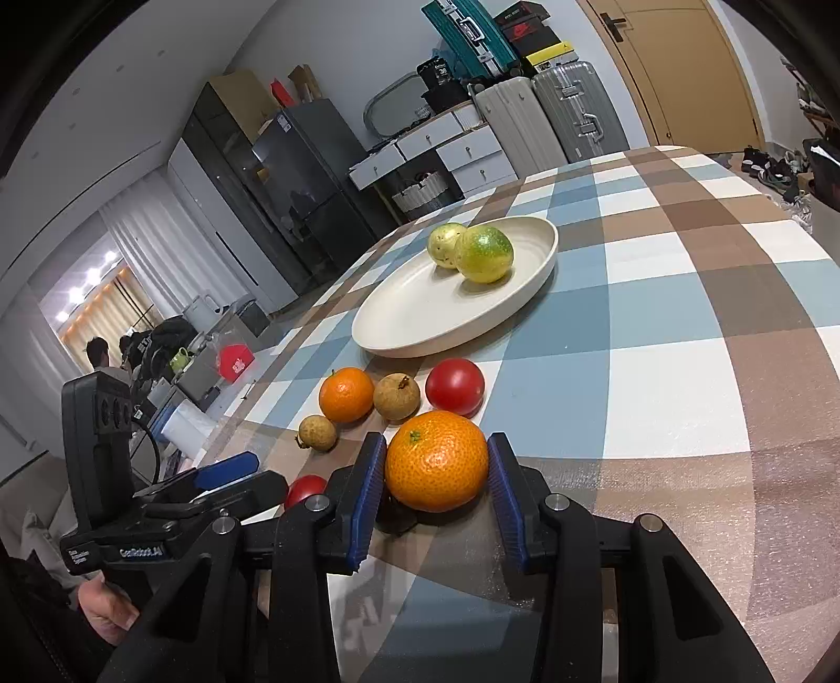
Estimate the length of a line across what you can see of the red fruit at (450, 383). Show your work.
Physical size ≈ 3.0 cm
Opposite edges: (427, 378), (483, 391)
Size in pixels = √((483 - 427)² + (391 - 378)²) = 57 px
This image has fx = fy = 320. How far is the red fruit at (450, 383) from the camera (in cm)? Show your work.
Depth = focal length × physical size / size in pixels = 320 × 3.0 / 57 = 16.8 cm
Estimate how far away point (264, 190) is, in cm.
214.7
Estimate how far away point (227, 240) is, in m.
2.687
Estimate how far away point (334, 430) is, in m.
0.213
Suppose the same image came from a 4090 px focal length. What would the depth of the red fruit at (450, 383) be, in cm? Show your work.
Depth = focal length × physical size / size in pixels = 4090 × 3.0 / 57 = 215.3 cm
